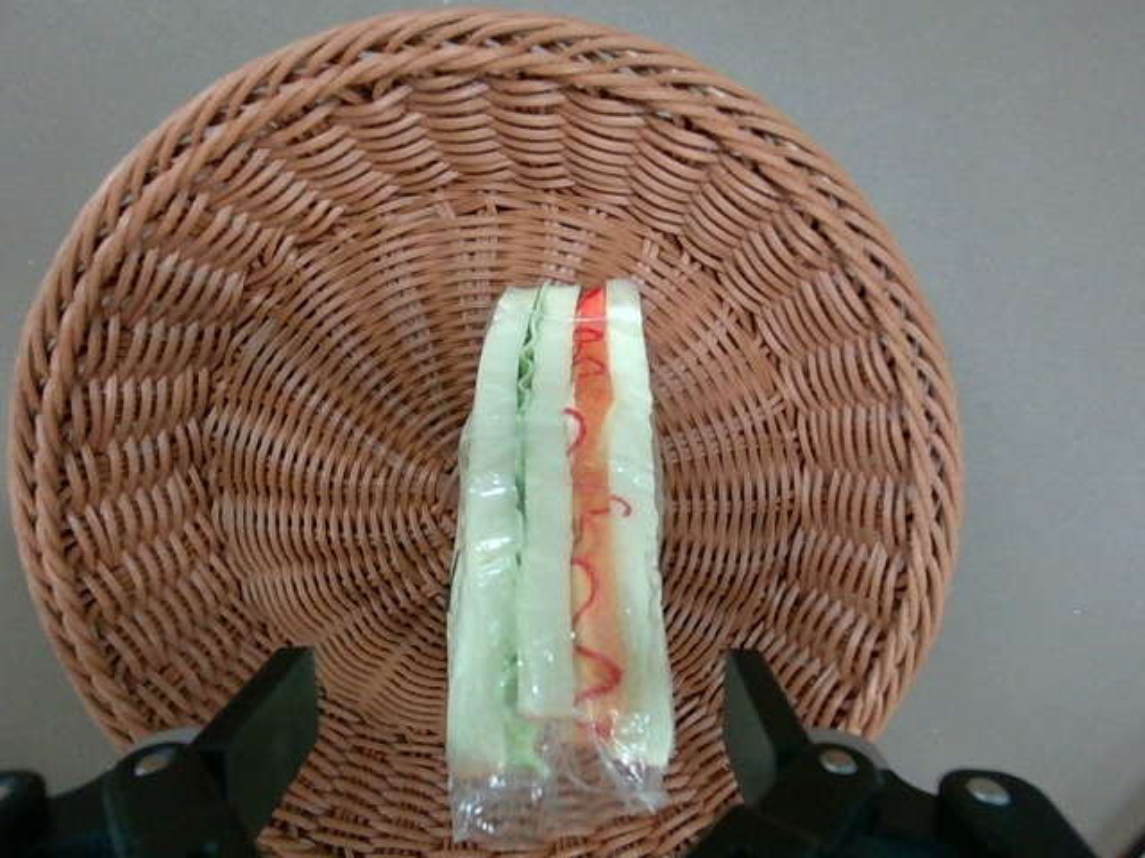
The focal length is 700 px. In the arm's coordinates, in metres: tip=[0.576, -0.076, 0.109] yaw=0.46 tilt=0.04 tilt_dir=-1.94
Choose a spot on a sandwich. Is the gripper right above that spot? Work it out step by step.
Sandwich: at (564, 537)
Where the gripper would land: (525, 660)
Offset right in the picture ≈ 0.009 m
Offset up in the picture ≈ 0.027 m
Picture right, in the arm's axes = (cos(yaw), sin(yaw)) = (cos(0.46), sin(0.46)) = (0.896, 0.444)
Picture up, in the arm's axes = (-sin(yaw), cos(yaw)) = (-0.444, 0.896)
Move = offset right × picture right + offset up × picture up = 0.009 × (0.896, 0.444) + 0.027 × (-0.444, 0.896) = (-0.004, 0.028) m
Target = tip + move = (0.576, -0.076) + (-0.004, 0.028) = (0.572, -0.048) m
Distance to move = √((-0.004)² + 0.028²) = 0.028 m
Lined up (within 0.02 m)? 0.028 ≥ 0.02, so no
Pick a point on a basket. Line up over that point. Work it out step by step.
Basket: at (233, 358)
Where the gripper would land: (525, 660)
Offset right in the picture ≈ -0.114 m
Offset up in the picture ≈ 0.064 m
Picture right, in the arm's axes = (cos(yaw), sin(yaw)) = (cos(0.46), sin(0.46)) = (0.896, 0.444)
Picture up, in the arm's axes = (-sin(yaw), cos(yaw)) = (-0.444, 0.896)
Move = offset right × picture right + offset up × picture up = -0.114 × (0.896, 0.444) + 0.064 × (-0.444, 0.896) = (-0.131, 0.007) m
Target = tip + move = (0.576, -0.076) + (-0.131, 0.007) = (0.445, -0.069) m
Distance to move = √((-0.131)² + 0.007²) = 0.131 m
Lined up before moving (within 0.02 m)? 0.131 ≥ 0.02, so no
